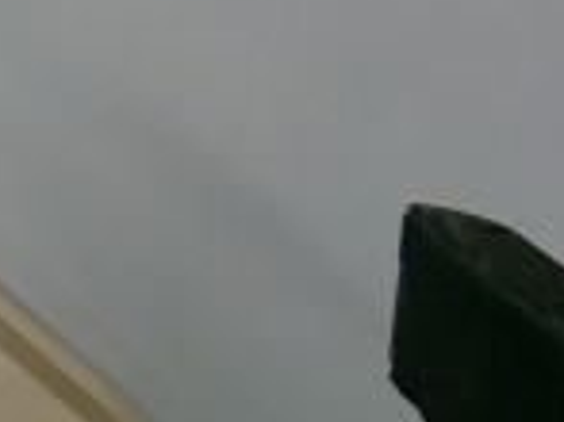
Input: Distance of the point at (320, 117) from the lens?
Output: 0.233 m
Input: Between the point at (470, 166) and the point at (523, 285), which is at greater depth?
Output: The point at (470, 166)
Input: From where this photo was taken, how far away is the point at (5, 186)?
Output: 0.201 m
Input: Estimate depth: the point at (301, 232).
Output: 0.219 m
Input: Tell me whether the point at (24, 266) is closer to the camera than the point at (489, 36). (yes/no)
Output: Yes
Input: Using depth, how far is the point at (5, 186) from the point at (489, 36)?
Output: 0.146 m
